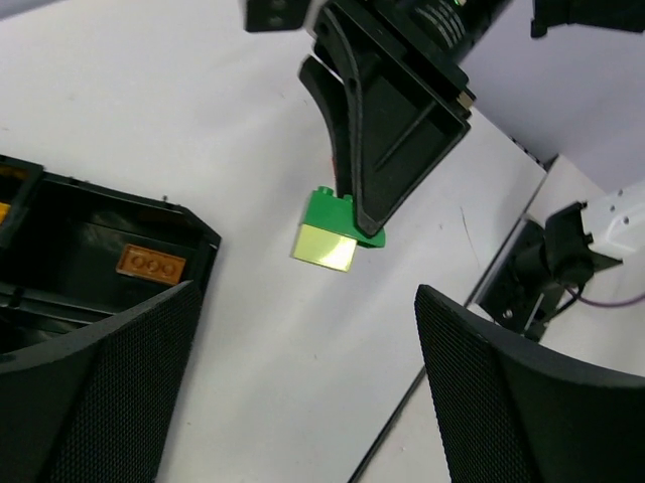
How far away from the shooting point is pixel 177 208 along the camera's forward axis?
39.3cm

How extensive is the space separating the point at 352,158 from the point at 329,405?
316mm

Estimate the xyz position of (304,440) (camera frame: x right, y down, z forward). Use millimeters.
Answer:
(-17, 207, 413)

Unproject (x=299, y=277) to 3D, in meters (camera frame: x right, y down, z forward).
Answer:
(-0.026, 0.041, 0.485)

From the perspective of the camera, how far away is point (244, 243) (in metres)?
0.481

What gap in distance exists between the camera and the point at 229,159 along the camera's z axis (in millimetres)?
521

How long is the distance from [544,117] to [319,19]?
2.123 feet

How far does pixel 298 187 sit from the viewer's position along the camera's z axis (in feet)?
1.758

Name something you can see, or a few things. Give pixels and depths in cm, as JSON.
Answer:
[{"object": "orange brick", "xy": [151, 265], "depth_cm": 42.7}]

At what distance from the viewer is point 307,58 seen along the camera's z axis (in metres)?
0.255

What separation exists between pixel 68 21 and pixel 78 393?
0.636 meters

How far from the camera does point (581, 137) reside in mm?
686

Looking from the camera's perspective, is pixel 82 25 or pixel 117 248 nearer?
pixel 117 248

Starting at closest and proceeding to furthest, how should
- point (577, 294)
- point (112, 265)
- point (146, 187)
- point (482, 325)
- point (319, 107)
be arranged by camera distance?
point (482, 325) → point (319, 107) → point (112, 265) → point (146, 187) → point (577, 294)

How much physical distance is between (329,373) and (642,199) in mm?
375

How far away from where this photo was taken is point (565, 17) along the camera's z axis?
22.6cm

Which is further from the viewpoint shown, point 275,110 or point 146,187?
point 275,110

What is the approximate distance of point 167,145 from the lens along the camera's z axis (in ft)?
1.647
